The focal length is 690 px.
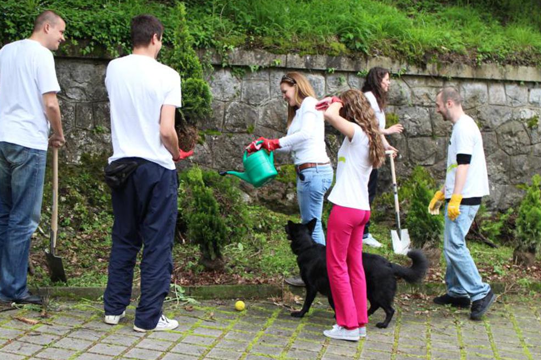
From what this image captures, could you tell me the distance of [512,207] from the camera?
1007 centimetres

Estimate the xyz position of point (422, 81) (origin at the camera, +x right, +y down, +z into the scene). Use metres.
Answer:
(2.07, -1.34, 9.50)

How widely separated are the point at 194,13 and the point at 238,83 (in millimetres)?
1116

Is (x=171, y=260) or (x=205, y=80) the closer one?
(x=171, y=260)

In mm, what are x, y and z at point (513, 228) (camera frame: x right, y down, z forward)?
(3133, 621, 9070)

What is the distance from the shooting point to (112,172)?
459 cm

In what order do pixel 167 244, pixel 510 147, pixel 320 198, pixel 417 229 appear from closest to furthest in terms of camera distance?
pixel 167 244, pixel 320 198, pixel 417 229, pixel 510 147

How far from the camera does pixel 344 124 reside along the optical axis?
190 inches

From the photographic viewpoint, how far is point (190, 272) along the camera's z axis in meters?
6.22

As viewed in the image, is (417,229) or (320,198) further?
(417,229)

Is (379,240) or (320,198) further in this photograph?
(379,240)

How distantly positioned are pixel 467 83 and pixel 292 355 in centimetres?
635

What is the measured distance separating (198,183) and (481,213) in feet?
14.2

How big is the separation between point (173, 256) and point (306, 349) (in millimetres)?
2436

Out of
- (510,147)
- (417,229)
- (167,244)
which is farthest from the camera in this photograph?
(510,147)

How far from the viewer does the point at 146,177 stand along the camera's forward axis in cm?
463

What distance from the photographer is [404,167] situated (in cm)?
938

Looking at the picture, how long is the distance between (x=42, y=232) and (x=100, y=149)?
61.3 inches

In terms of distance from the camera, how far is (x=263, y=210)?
8.43 metres

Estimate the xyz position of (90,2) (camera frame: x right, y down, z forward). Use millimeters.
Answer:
(-2227, -2190, 8470)

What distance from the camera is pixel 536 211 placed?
708 cm

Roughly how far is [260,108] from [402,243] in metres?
2.45

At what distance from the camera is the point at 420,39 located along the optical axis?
9601 mm
